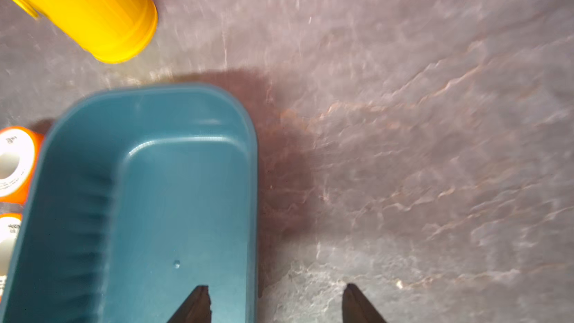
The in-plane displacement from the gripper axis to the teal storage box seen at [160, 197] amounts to 11 cm to the left and 3 cm down.
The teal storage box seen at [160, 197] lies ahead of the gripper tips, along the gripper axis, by 12 cm.
